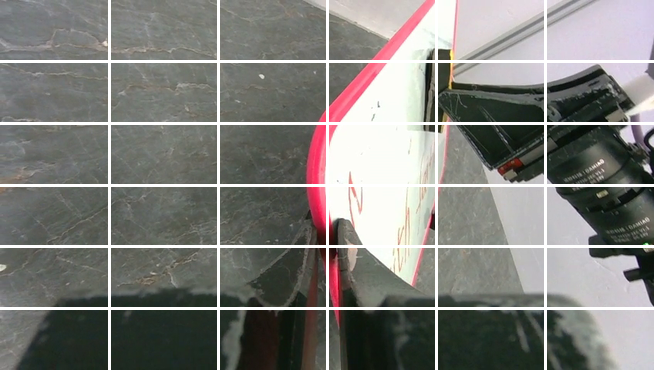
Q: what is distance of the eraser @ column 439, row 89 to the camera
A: ~29.0 centimetres
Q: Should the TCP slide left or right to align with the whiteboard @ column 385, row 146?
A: Right
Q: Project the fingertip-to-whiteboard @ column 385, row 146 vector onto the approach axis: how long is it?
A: ~6.6 centimetres
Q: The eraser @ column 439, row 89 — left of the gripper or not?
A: Nope
